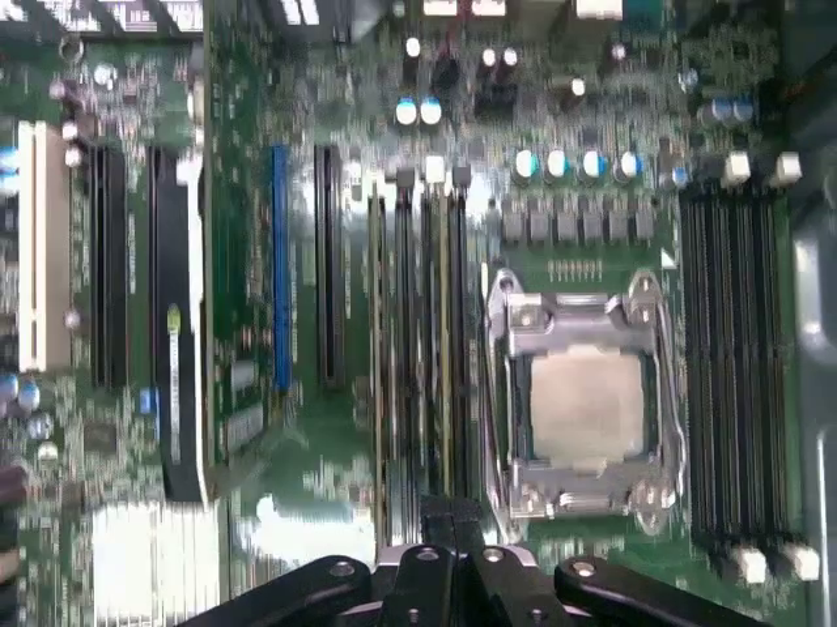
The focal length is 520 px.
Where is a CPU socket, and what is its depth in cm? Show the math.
Pixel: (589, 440)
Edge pixels: (585, 294), (585, 514)
Size in the image = 514 − 294 = 220 px
True size ≈ 8.4 cm
Distance from the camera = focal length × true size ÷ size in the image = 520 × 8.4 ÷ 220 = 19.9 cm
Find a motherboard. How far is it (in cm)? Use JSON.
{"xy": [432, 247], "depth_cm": 20.0}
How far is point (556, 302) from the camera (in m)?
0.20
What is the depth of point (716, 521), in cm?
20.1
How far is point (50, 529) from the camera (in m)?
0.19
